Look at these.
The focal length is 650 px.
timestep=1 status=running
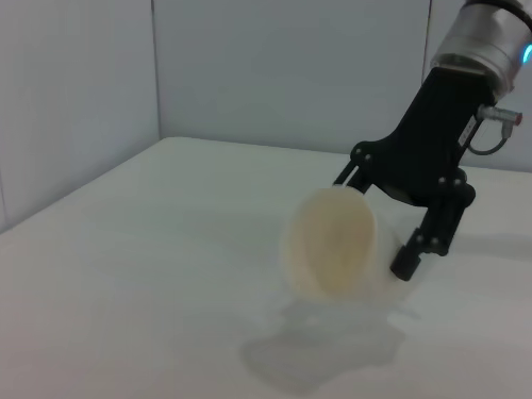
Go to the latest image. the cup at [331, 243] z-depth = 43.2 cm
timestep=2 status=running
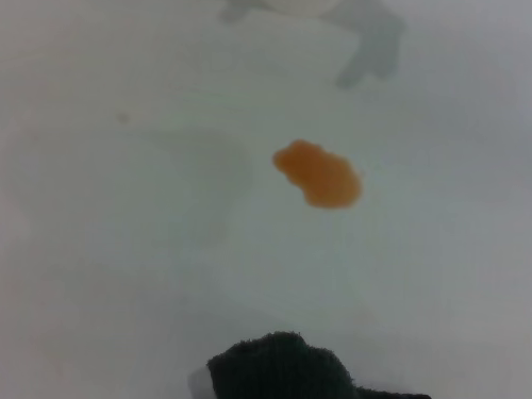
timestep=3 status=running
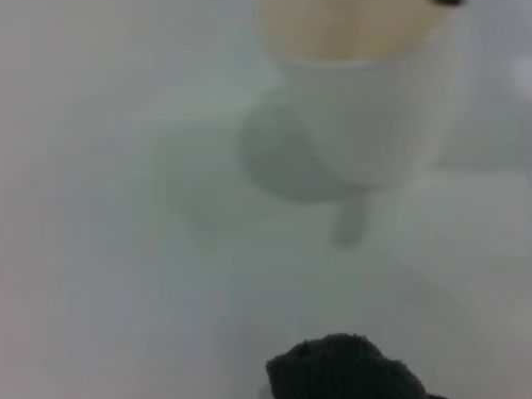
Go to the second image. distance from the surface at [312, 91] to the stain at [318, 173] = 5.3 cm
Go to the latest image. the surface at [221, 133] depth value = 29.2 cm
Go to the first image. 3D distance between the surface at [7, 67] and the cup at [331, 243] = 38.4 cm
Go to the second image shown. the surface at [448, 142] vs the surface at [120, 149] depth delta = 4.6 cm
